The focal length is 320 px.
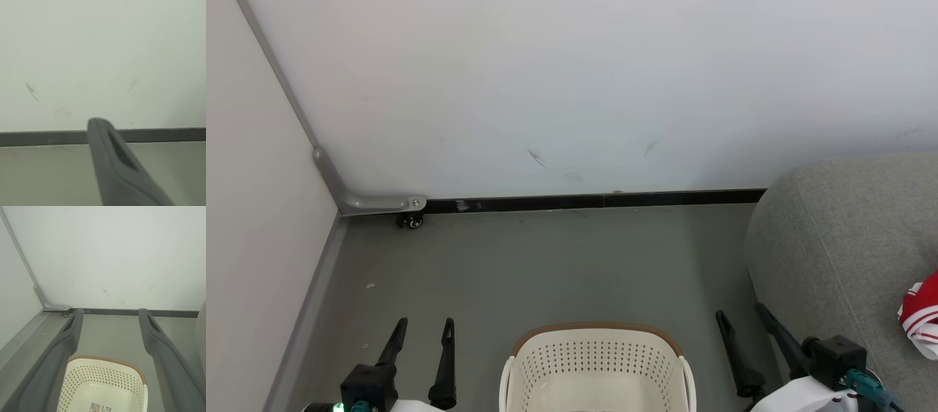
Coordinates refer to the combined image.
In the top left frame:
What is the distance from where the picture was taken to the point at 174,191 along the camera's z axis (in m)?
0.881

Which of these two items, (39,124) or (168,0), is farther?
(39,124)

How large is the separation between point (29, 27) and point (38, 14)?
0.128 ft

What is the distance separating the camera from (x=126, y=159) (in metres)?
0.096

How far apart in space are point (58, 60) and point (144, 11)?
24.6cm

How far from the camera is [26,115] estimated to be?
917 millimetres

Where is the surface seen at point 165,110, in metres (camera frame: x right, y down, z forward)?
(0.183, 0.020, 1.015)

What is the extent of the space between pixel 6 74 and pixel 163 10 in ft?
1.428

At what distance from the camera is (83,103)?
3.078ft

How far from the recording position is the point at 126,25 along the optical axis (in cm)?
84.1

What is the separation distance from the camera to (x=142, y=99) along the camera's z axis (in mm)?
975

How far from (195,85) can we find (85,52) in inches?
13.57

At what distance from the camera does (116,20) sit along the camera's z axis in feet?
2.714

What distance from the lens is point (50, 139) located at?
38.12 inches

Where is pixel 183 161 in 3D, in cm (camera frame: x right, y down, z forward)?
(22.8, 17.0, 98.9)

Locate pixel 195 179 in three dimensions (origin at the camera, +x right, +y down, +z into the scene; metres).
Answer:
(0.244, 0.209, 0.930)

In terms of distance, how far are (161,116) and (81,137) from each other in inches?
9.93

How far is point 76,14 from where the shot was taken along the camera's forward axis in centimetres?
79.7

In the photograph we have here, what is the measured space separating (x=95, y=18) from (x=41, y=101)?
10.79 inches
